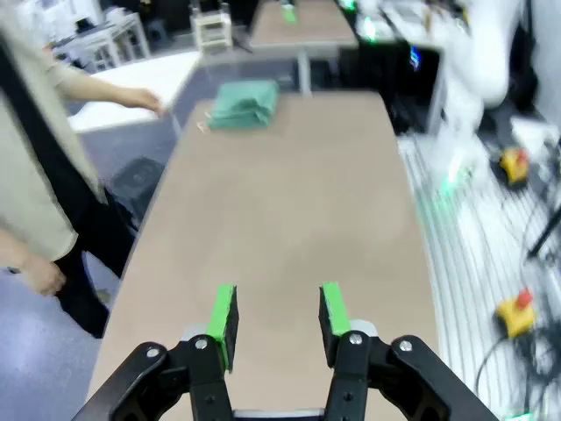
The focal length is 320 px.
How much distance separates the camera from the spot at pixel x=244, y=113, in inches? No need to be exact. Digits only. 33
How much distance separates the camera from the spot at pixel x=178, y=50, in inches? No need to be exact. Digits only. 125
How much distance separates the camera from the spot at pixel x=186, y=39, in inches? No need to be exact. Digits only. 135
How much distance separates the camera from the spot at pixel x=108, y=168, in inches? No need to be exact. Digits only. 89
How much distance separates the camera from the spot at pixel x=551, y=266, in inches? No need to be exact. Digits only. 25
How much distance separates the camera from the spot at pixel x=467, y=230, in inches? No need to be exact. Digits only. 29
